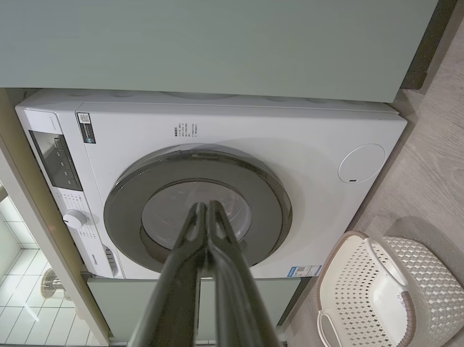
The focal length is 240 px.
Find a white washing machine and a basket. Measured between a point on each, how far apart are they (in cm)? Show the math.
White washing machine: pixel (144, 153), depth ~ 52.1 cm
Basket: pixel (393, 301), depth ~ 56.4 cm
Gap in the image plane ~ 68.6 cm
Depth gap = 56.4 - 52.1 = 4.3 cm
Straight-line distance = sqrt(gap in the image plane**2 + depth gap**2) = sqrt(68.6**2 + 4.3**2) = 68.7 cm
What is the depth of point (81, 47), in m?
0.404
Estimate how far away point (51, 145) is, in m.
0.531
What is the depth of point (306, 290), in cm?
94.3
